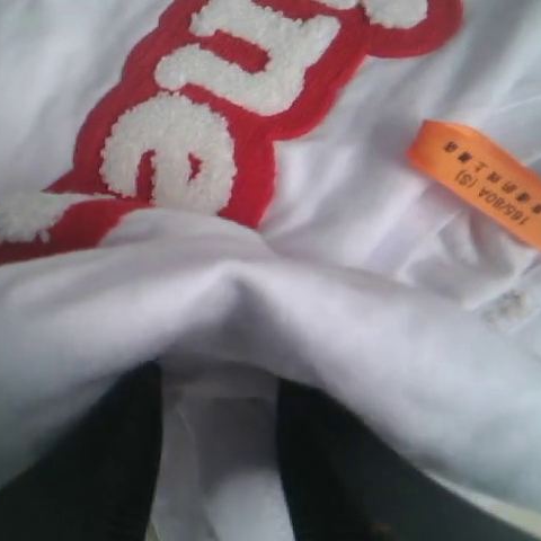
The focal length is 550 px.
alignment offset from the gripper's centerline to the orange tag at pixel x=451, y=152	Right 6 centimeters, up 4 centimeters.
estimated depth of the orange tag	14 centimeters.
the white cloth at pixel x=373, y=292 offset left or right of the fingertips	Right 3 centimeters.
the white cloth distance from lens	10 centimeters.
